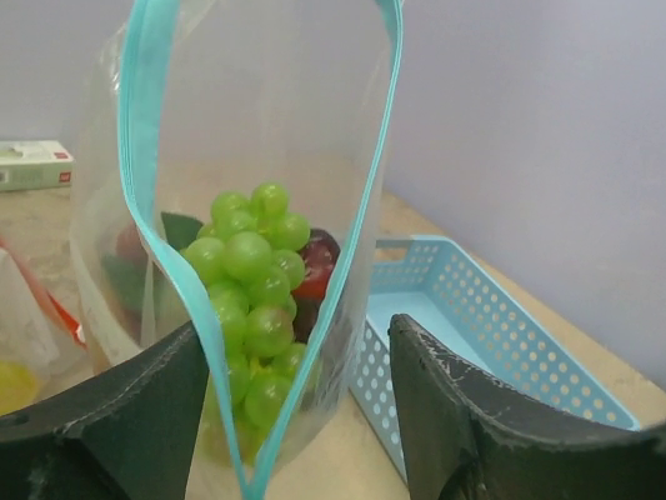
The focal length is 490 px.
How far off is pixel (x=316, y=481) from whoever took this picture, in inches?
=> 14.6 in
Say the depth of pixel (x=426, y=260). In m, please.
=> 0.614 m
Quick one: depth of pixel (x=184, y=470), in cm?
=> 11.8 cm
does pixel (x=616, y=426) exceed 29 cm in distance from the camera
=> Yes
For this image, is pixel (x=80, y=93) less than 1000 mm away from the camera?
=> Yes
